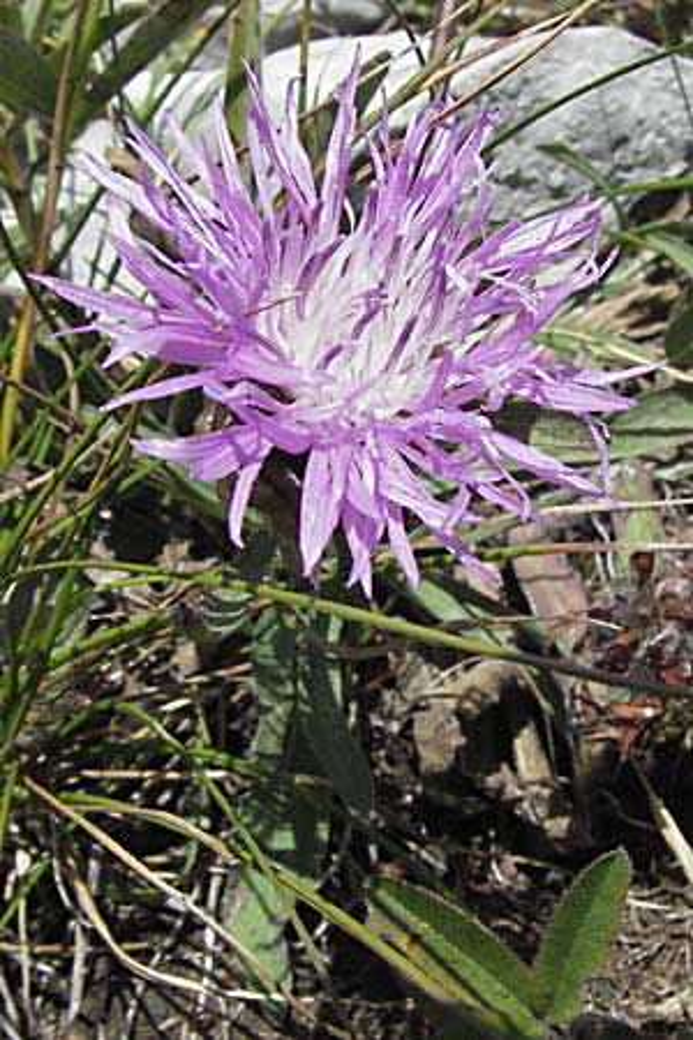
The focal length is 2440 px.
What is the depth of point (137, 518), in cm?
27.6
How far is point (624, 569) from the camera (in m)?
0.267
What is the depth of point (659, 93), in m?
0.314
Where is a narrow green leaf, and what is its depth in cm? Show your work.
Location: (276, 805)
Edge pixels: (271, 976), (280, 615)
Apparent size = sqrt((280 - 271)**2 + (976 - 615)**2) = 361 px
Actual size ~ 3.7 cm
Depth = focal length * actual size / apparent size = 2440 * 3.7 / 361 = 25.0 cm
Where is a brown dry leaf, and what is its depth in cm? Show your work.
Location: (553, 588)
Edge pixels: (525, 525), (576, 645)
Apparent size = sqrt((576 - 525)**2 + (645 - 525)**2) = 130 px
Actual size ~ 1.4 cm
Depth = focal length * actual size / apparent size = 2440 * 1.4 / 130 = 26.3 cm
